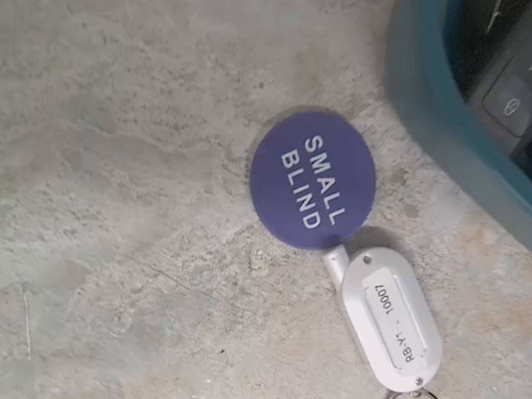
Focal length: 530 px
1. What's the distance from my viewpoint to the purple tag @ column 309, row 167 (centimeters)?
About 18.9 centimeters from the camera.
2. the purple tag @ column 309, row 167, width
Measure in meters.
About 0.046 meters.
